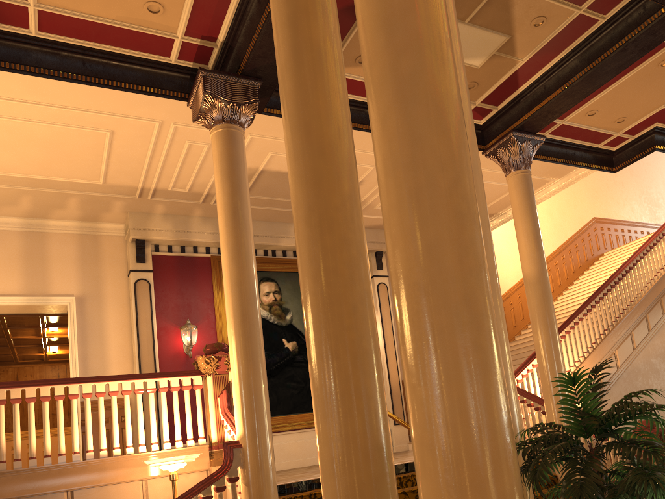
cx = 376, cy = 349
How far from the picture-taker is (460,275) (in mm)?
1871

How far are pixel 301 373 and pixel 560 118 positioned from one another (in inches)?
250

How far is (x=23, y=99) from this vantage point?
21.5 feet

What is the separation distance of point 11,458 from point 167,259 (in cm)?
694

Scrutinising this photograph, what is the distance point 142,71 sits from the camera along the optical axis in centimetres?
606

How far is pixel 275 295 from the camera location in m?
11.2

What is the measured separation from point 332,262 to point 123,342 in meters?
8.45

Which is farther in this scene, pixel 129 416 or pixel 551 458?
pixel 129 416

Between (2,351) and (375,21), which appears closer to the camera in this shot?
(375,21)

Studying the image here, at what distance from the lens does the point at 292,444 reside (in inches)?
425

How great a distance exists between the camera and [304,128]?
273cm

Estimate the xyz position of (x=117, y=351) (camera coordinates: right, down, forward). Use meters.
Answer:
(-4.53, 0.02, 9.84)

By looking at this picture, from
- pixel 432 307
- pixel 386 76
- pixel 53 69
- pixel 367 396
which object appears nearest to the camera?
pixel 432 307

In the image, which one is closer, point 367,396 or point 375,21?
point 375,21

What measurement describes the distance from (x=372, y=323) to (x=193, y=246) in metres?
8.85

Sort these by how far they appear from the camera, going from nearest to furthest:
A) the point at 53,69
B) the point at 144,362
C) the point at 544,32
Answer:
the point at 53,69 → the point at 544,32 → the point at 144,362

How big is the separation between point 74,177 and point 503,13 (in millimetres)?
6379

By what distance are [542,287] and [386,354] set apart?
15.7 feet

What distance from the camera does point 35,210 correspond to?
365 inches

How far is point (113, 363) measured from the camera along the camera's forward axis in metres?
9.78

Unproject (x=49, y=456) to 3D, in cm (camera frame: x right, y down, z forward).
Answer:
(-336, 109, 582)

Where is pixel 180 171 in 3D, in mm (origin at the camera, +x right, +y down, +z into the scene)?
(-3051, -2738, 8674)

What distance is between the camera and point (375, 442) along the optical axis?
2.53 metres
